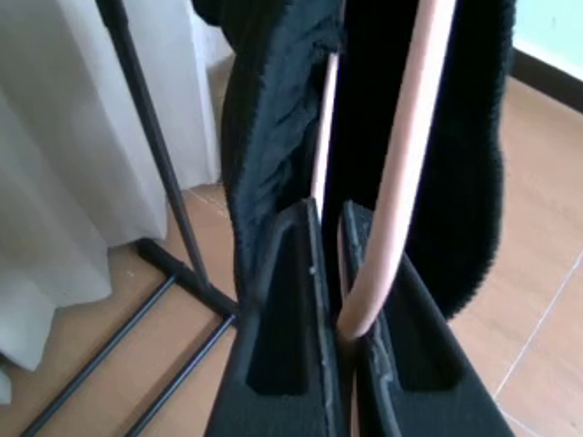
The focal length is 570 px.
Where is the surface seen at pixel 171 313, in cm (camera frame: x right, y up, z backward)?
(-26.0, -20.5, -122.3)

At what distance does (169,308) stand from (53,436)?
337 millimetres

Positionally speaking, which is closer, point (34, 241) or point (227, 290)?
point (34, 241)

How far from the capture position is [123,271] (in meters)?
1.269

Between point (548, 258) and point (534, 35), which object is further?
point (534, 35)

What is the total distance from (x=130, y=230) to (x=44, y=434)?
442mm

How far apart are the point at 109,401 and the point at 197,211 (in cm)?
47.4

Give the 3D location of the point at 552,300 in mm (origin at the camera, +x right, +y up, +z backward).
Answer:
(568, -181, -1241)

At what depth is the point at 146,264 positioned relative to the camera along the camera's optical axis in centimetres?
128.0

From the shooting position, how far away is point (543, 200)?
1380 mm

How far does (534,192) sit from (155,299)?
3.055ft

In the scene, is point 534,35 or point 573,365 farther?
point 534,35

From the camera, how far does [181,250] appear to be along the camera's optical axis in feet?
4.250

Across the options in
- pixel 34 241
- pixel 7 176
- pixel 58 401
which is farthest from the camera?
pixel 58 401

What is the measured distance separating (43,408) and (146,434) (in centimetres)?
21.9

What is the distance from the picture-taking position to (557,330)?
1203 millimetres

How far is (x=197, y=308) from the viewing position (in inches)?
48.29

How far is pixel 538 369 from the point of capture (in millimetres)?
1160

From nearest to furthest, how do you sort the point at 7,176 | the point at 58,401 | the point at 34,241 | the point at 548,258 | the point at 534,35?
the point at 7,176 → the point at 34,241 → the point at 58,401 → the point at 548,258 → the point at 534,35

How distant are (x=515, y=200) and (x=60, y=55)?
1.047 metres

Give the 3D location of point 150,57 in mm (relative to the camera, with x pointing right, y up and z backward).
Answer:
(-247, 281, -1008)

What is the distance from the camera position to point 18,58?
781 mm

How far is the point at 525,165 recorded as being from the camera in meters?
1.438
